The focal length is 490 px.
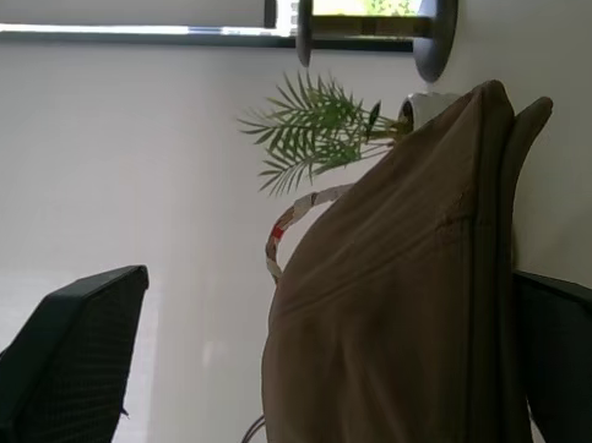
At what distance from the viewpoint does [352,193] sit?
0.15 metres

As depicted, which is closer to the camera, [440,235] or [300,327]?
[440,235]

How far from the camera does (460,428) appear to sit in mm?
79

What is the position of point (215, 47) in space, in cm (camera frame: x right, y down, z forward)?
(-16.3, -35.1, 98.0)

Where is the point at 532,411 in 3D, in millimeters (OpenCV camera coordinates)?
(41, 33, 84)

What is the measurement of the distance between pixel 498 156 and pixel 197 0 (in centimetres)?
102.9

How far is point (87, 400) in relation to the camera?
7.1cm

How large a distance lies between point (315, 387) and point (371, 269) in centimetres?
3.6

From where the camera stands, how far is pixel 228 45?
98.1 centimetres

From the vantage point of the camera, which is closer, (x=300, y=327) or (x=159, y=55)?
(x=300, y=327)

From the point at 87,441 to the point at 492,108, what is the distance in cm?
9.1

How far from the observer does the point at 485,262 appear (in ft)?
0.28

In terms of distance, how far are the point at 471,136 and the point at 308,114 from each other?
1.811ft

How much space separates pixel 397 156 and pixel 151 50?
960 mm

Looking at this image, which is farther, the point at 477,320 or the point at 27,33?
the point at 27,33

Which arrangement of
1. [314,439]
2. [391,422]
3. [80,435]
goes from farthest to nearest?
[314,439] > [391,422] > [80,435]

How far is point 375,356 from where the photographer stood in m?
0.10

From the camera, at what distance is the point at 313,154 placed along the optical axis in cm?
62.7

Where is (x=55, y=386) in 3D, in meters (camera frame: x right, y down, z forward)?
(-0.032, 0.022, 0.062)

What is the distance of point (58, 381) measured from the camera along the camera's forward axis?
0.204ft

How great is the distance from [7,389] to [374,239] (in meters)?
0.09

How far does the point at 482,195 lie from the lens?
0.287 ft

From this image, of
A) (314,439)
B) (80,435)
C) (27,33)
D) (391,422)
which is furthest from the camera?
(27,33)
